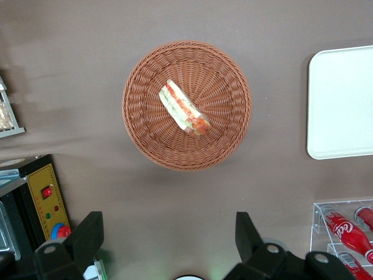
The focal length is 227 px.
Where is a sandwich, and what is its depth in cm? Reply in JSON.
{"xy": [184, 107], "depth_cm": 45.9}
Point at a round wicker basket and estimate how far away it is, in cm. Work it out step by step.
Position in the image: (146, 134)
Endpoints: (122, 105), (251, 105)
Span in pixels = 251 - 122 = 129 px
Actual span ~ 29.2 cm
Distance from the camera = focal length * actual span / span in pixels = 227 * 29.2 / 129 = 51.4 cm
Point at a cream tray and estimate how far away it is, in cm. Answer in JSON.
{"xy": [341, 99], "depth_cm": 55.0}
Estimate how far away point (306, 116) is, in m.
0.564
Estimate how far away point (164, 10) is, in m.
0.515
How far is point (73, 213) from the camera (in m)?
0.641
